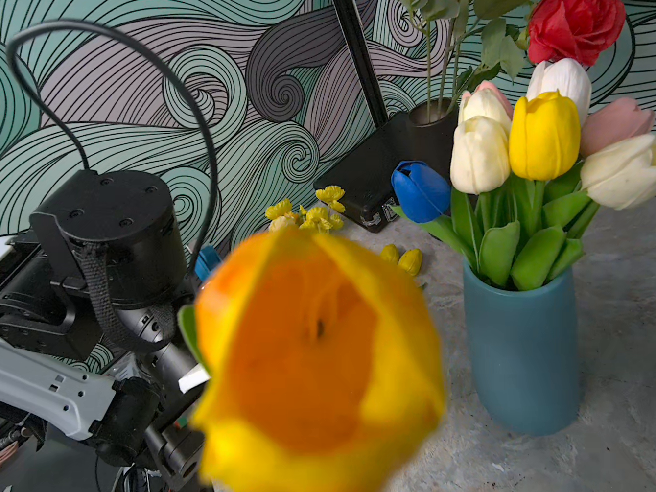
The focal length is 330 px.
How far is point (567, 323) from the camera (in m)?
0.256
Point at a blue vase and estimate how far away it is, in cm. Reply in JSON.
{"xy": [520, 326], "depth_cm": 25.2}
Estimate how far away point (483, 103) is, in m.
0.208
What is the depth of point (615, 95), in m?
0.483
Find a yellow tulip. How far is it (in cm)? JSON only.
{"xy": [546, 120], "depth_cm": 17.4}
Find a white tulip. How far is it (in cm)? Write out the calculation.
Position in the image: (634, 169)
Opposite edges: (621, 141), (650, 198)
Apparent size = √((650 - 621)² + (198 - 141)²) = 64 px
Physical size ≈ 3.1 cm
Distance = focal length × physical size / apparent size = 330 × 3.1 / 64 = 16.0 cm
